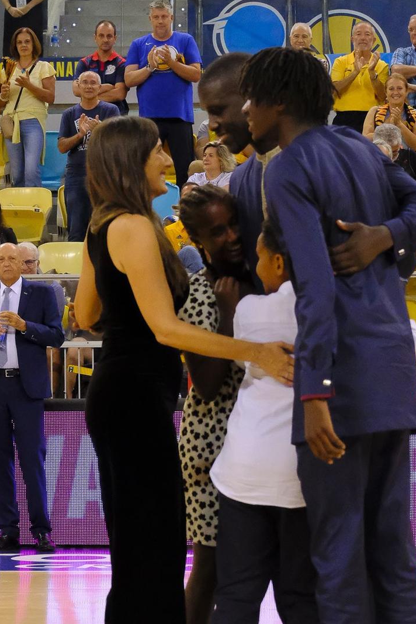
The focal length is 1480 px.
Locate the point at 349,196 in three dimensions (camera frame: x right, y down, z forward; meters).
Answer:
(0.39, -0.32, 4.05)

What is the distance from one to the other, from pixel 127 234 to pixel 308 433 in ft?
2.68

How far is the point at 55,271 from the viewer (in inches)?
455

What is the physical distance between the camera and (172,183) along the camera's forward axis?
13070 millimetres

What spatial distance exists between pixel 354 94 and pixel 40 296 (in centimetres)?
370

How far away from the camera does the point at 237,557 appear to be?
4.10 meters

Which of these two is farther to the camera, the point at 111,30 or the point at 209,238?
the point at 111,30

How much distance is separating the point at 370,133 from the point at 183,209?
7091 millimetres

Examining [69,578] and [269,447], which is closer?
[269,447]

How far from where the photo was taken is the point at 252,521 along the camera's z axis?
4109 millimetres

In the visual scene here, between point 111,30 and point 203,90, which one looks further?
point 111,30

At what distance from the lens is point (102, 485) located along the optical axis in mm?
4420

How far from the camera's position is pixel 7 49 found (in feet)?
45.0

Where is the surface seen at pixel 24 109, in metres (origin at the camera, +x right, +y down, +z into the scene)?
(-1.66, -1.84, 13.36)

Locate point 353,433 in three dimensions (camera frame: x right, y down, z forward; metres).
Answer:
(0.39, 0.32, 3.90)

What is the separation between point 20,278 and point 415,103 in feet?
12.6

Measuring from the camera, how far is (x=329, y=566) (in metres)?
3.89

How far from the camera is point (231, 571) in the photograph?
4104mm

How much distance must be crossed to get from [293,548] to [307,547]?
0.04 metres

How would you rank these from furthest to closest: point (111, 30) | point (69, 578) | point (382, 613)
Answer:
point (111, 30), point (69, 578), point (382, 613)

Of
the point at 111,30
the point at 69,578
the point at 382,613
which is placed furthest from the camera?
the point at 111,30

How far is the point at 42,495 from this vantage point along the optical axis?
380 inches

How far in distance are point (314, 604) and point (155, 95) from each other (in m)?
8.71
